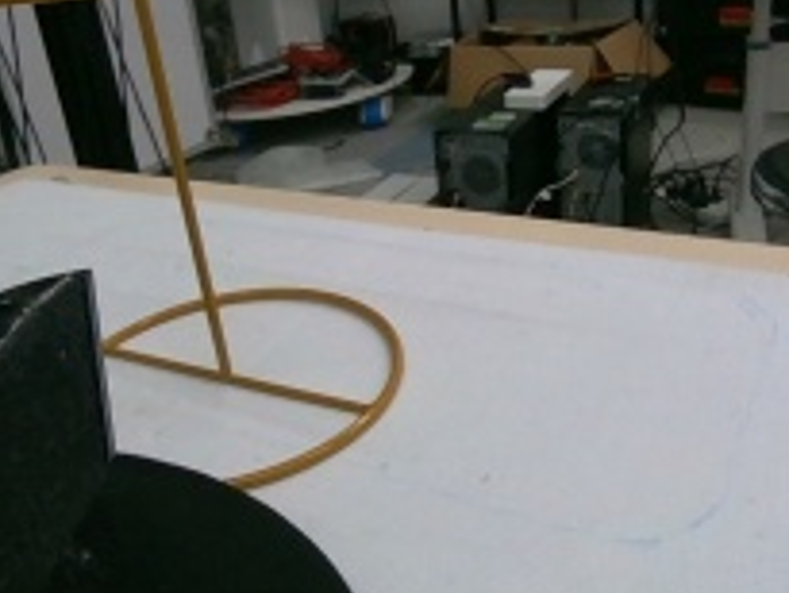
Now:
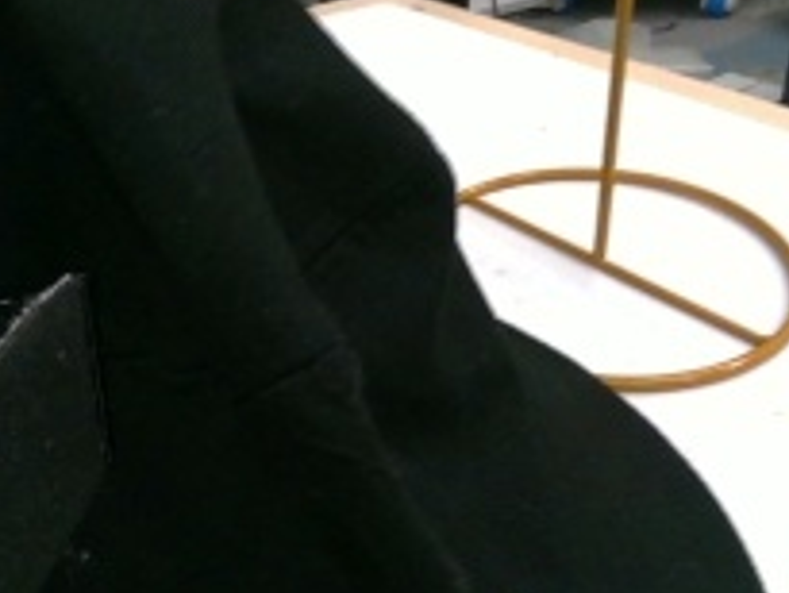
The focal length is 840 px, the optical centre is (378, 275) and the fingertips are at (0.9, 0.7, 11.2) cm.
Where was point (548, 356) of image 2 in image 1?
[174, 474]
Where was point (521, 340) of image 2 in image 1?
[147, 467]
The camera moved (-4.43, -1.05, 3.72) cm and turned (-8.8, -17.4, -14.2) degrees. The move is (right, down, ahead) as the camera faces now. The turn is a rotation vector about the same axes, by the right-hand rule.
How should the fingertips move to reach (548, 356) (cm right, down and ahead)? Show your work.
Same point in image 1: (174, 474)
Lens distortion: small
Without the rotation = (174, 474) rotated by (8.8, 17.4, 14.2) degrees = (408, 316)
Parallax in x = 408 − 548 = -140 px
Pixels from centre = 408 − 378 = 30 px
Depth = (focal length × move right − pixels from centre × move ahead) / parallax = (840 × (-4.43) − 30 × 3.72) / (-140) = (-3721.2 − 111.6) / (-140) = -3832.8 / (-140) = 27.4 cm
Right of the camera = (x − centre x) × depth / focal length = (548 − 378) × 27.4 / 840 = 5.5 cm
Down from the camera = (y − centre y) × depth / focal length = (356 − 275) × 27.4 / 840 = 2.6 cm
From the fingertips = (right, down, depth) − fingertips = (5.5, 2.6, 27.4) − (0.9, 0.7, 11.2) = (4.6, 1.9, 16.2) cm
Between the fingers? no
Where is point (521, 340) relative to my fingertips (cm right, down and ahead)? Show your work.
Same point in image 1: (147, 467)
Lens distortion: small
Without the rotation = (147, 467) rotated by (8.8, 17.4, 14.2) degrees = (386, 302)
Parallax in x = 386 − 521 = -135 px
Pixels from centre = 386 − 378 = 8 px
Depth = (focal length × move right − pixels from centre × move ahead) / parallax = (840 × (-4.43) − 8 × 3.72) / (-135) = (-3721.2 − 29.76) / (-135) = -3750.96 / (-135) = 27.8 cm
Right of the camera = (x − centre x) × depth / focal length = (521 − 378) × 27.8 / 840 = 4.7 cm
Down from the camera = (y − centre y) × depth / focal length = (340 − 275) × 27.8 / 840 = 2.2 cm
From the fingertips = (right, down, depth) − fingertips = (4.7, 2.2, 27.8) − (0.9, 0.7, 11.2) = (3.8, 1.5, 16.6) cm
Between the fingers? no
